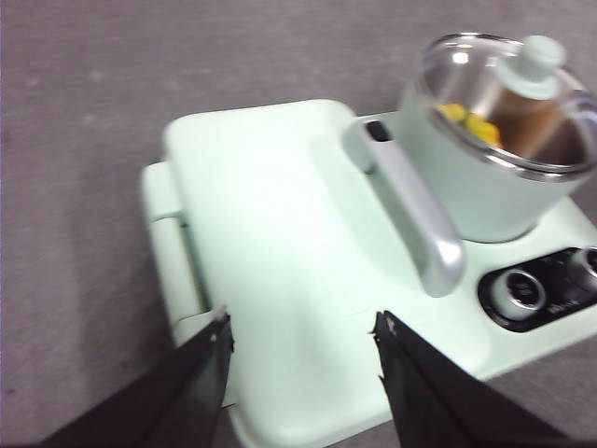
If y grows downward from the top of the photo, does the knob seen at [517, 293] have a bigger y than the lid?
yes
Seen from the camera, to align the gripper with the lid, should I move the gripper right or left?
right
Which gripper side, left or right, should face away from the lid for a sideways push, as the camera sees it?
left
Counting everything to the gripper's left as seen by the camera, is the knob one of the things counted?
no
